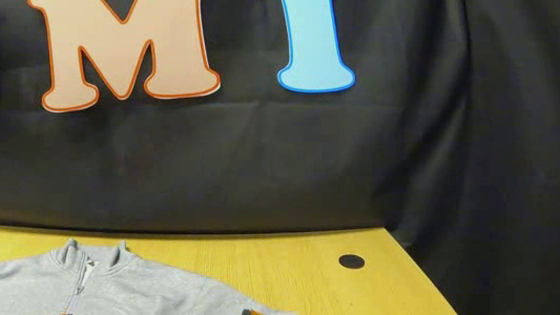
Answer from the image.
If I'm looking through this camera, how far away is the spot at 87,36? Answer in cm. Digits only. 56.4
camera to the spot at 402,217 distance pls
Answer in cm. Digits only. 87.7
Work out how far the spot at 231,260 is from the camera's viewpoint. Answer in cm. Digits only. 65.1
